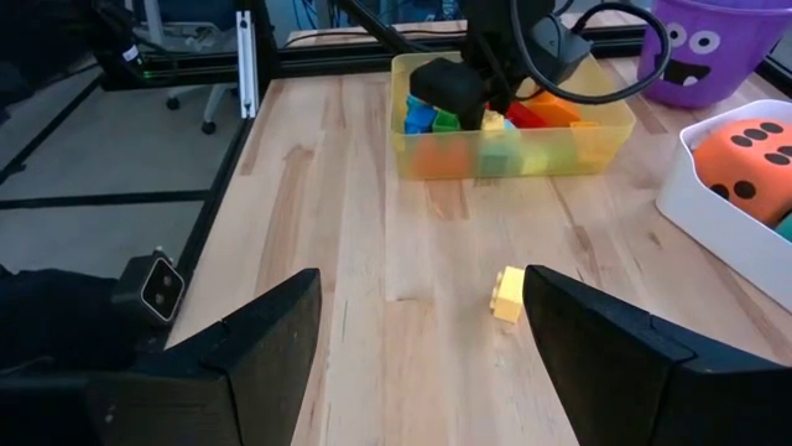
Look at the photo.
Suppose the gripper extends 20 cm forward. Do the fingertips end up beyond the point level with the yellow tray at (564, 150)? Answer yes or no. Answer: No.
Please say which is farther from the gripper's fingertips: the green block at (449, 125) or the orange block at (559, 113). Answer: The orange block.
Should a helper move the yellow tray at (564, 150) left or right, as seen here, to put it in line with the gripper? Answer: Left.
